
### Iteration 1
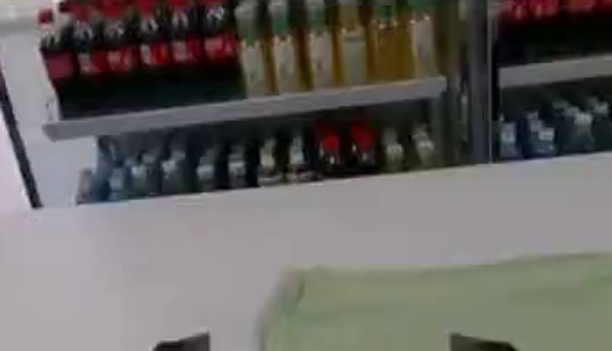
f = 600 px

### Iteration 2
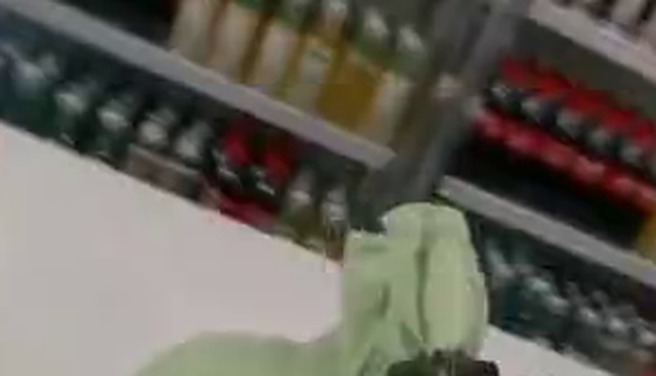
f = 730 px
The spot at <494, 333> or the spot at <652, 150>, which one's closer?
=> the spot at <494, 333>
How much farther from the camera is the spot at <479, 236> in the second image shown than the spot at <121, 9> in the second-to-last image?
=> 0.240m
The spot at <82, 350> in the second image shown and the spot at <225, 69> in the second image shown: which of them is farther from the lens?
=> the spot at <225, 69> in the second image shown
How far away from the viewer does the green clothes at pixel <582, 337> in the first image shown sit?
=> 0.345m
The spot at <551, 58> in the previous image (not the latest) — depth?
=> 1.279m
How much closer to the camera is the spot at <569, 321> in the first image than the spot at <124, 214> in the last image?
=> 0.190m
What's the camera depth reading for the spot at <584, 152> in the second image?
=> 1.360m
